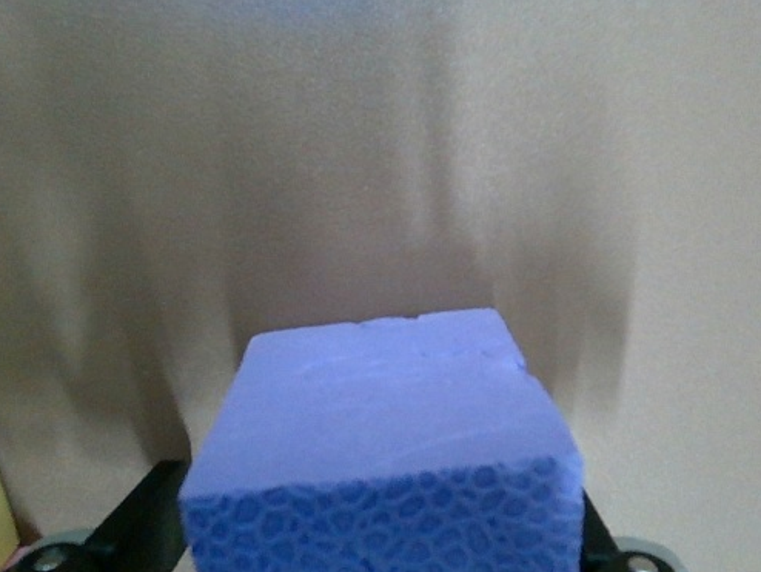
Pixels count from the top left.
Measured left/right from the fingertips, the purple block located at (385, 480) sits 0.8 centimeters right.
